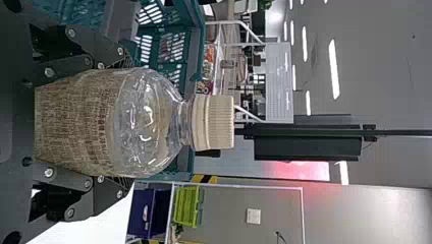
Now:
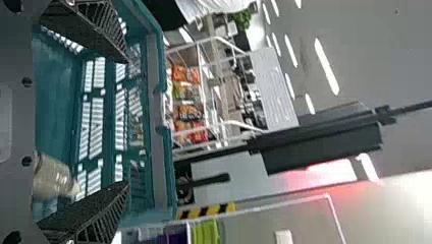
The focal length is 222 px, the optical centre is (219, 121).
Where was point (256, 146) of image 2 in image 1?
[251, 133]
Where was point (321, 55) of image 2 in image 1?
[332, 57]
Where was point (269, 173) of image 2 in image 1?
[256, 158]
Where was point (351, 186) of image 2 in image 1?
[323, 185]
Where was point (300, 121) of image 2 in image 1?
[295, 119]
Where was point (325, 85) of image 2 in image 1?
[327, 87]
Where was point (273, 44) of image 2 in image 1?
[289, 32]
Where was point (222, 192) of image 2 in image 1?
[209, 165]
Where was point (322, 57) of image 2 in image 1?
[332, 60]
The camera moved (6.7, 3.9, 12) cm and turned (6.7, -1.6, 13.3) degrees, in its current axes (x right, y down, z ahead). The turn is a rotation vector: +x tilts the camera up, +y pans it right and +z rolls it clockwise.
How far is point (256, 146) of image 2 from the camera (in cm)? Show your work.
Same point in image 1: (251, 133)
Lens distortion: small
With the camera's turn undone = (251, 133) rotated by (-6.7, 1.6, -13.3) degrees = (263, 151)
Shift in x = 263 - 256 = 7 px, too small to triangulate
Depth ≈ 139.5 cm
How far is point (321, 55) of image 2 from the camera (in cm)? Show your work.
Same point in image 1: (332, 57)
Lens distortion: small
With the camera's turn undone = (332, 57) rotated by (-6.7, 1.6, -13.3) degrees = (321, 59)
Shift in y = 59 - 55 = 4 px, too small to triangulate
Depth ≈ 444.3 cm
